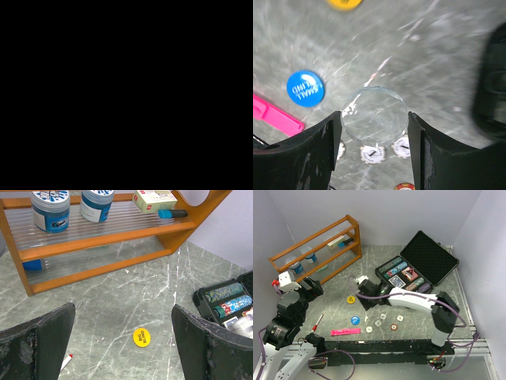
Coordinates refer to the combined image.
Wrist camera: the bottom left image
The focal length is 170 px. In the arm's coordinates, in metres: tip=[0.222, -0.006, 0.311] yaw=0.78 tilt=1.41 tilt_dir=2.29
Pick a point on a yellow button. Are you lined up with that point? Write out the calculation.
Yellow button: at (141, 336)
Spot straight below the gripper: (79, 353)
Gap right in the picture ≈ 0.157 m
Gap up in the picture ≈ 0.049 m
Picture right, in the arm's axes = (cos(yaw), sin(yaw)) = (cos(0.78), sin(0.78)) = (0.711, 0.703)
Picture up, in the arm's axes = (-sin(yaw), cos(yaw)) = (-0.703, 0.711)
Move = gap right × picture right + gap up × picture up = 0.157 × (0.711, 0.703) + 0.049 × (-0.703, 0.711) = (0.077, 0.145) m
Goal = tip + move = (0.222, -0.006) + (0.077, 0.145) = (0.299, 0.139) m
Distance to move = √(0.077² + 0.145²) = 0.164 m
Lined up (within 0.02 m)? 0.164 ≥ 0.02, so no
